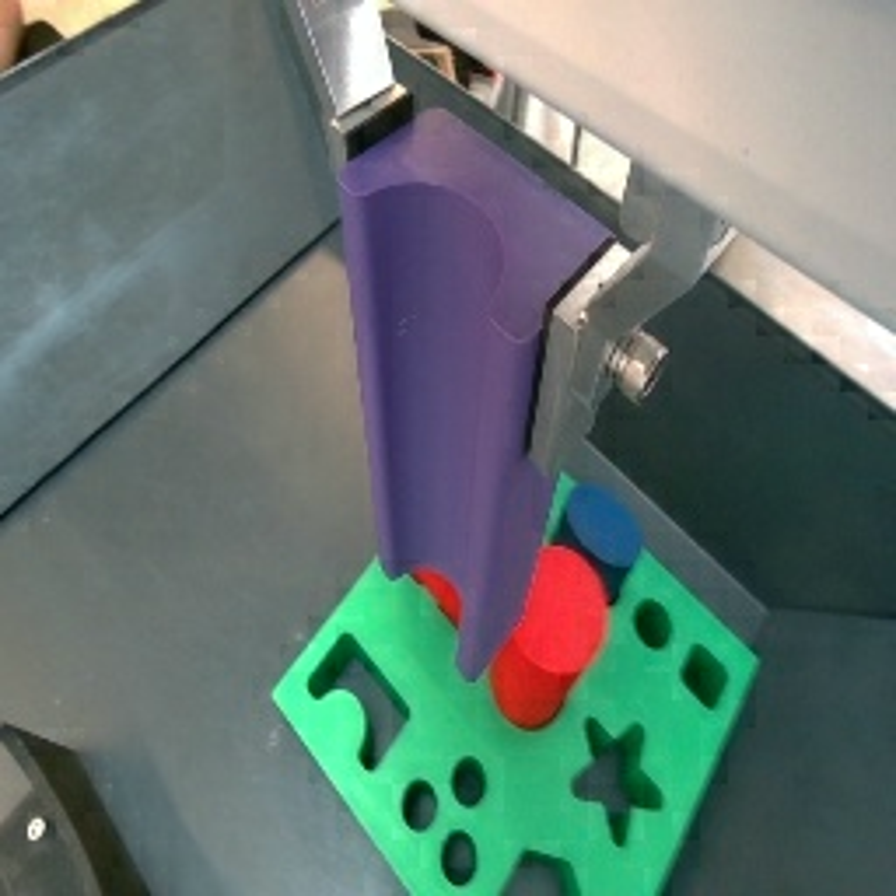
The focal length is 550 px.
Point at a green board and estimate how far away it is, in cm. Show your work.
Position in the image: (463, 799)
Endpoints: (292, 724), (733, 724)
Span in pixels = 733 - 292 = 441 px
Real span ≈ 28.1 cm
Depth = focal length · real span / span in pixels = 550 · 28.1 / 441 = 35.0 cm
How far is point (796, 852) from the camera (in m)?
0.314
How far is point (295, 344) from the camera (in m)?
0.524
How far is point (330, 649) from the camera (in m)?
0.364
